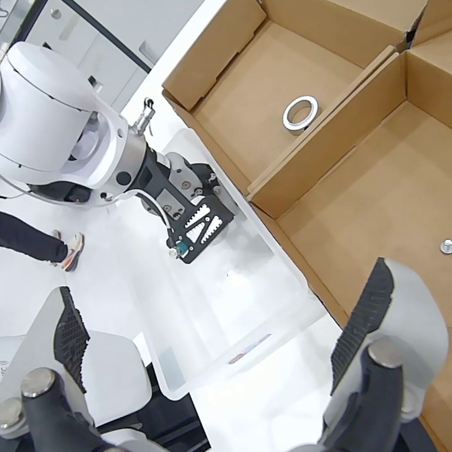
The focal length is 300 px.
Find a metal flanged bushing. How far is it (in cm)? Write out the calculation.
Pixel: (305, 102)
Edge pixels: (285, 128), (315, 98)
Apparent size = sqrt((315 - 285)**2 + (128 - 98)**2) = 42 px
Physical size ~ 5.4 cm
Distance = focal length * physical size / apparent size = 300 * 5.4 / 42 = 38.6 cm
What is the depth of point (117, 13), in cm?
76.9
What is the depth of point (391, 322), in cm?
7.7
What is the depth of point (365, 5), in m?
0.317
